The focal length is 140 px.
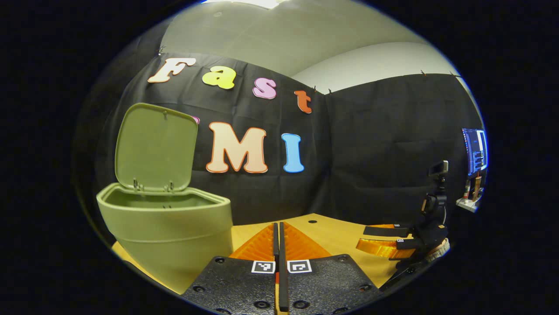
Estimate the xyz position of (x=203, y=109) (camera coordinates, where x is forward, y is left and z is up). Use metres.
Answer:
(0.645, 0.413, 0.314)

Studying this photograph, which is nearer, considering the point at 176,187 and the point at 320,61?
the point at 176,187

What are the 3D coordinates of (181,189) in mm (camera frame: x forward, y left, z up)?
(256, 220, -75)

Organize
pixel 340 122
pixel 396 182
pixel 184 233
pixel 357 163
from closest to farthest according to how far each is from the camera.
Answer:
pixel 184 233 < pixel 396 182 < pixel 357 163 < pixel 340 122

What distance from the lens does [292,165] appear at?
3.032 feet

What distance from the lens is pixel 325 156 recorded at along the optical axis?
111.8 cm

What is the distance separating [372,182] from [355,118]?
61.2 cm

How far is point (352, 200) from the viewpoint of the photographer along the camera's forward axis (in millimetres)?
933

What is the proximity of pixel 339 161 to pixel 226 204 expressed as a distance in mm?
1093

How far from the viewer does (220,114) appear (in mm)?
701

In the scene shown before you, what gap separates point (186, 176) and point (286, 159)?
68.2 centimetres

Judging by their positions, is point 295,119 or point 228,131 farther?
point 295,119

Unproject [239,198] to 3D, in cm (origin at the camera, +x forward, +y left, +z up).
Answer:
(70.7, 20.9, -23.7)

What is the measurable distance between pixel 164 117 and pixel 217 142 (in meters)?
0.45

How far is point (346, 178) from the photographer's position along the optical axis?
100.9 centimetres

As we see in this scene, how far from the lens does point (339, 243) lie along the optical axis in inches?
17.80

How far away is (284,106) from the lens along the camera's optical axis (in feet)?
3.22

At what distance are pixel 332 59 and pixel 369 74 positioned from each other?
0.84 metres

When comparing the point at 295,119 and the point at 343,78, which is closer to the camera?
the point at 295,119

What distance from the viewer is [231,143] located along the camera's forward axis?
27.93 inches

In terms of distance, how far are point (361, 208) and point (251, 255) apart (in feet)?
3.47

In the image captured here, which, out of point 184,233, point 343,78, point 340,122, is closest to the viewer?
point 184,233

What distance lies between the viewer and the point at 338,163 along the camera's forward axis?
1.10 metres
